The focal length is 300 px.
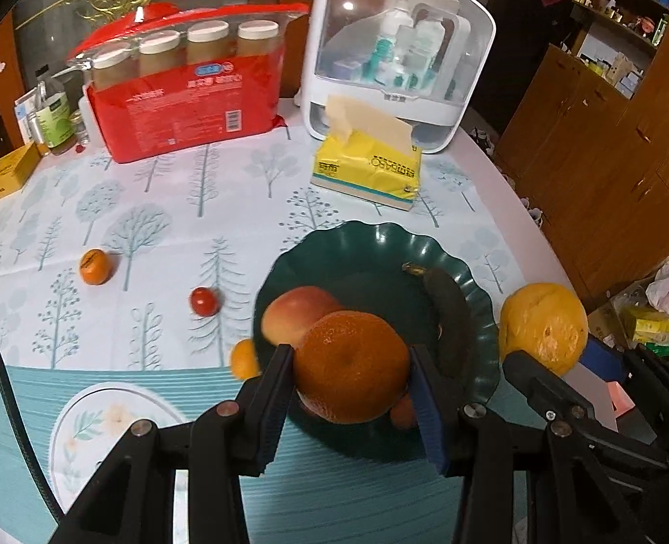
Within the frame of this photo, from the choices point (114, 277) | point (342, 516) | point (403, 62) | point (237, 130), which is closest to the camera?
point (342, 516)

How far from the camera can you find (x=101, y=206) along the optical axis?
1.052 feet

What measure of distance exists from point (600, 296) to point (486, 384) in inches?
62.47

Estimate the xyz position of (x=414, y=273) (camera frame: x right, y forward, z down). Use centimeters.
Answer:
(8.6, 31.6, 0.2)

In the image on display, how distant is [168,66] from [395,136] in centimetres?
32.2

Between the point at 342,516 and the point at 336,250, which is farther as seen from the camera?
the point at 336,250

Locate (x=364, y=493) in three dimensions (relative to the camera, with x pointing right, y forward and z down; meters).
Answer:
(0.024, 0.201, 0.185)

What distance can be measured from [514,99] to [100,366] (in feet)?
7.820

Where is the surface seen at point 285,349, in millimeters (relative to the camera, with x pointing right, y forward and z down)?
(-19, 111, 29)

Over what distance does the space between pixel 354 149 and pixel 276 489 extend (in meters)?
0.366

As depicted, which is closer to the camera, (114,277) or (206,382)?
(206,382)

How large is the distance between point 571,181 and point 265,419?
1.917 metres

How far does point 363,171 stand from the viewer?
350 mm

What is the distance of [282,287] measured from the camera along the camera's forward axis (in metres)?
0.275

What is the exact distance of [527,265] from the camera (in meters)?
0.370

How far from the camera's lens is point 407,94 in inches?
14.22

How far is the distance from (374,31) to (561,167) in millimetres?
1641

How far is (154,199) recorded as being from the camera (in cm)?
33.9

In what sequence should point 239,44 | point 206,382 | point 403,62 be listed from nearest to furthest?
1. point 206,382
2. point 239,44
3. point 403,62

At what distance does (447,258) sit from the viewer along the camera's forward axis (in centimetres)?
32.0

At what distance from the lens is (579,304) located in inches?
4.48

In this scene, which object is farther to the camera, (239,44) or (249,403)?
(239,44)

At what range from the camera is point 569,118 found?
46.48 inches
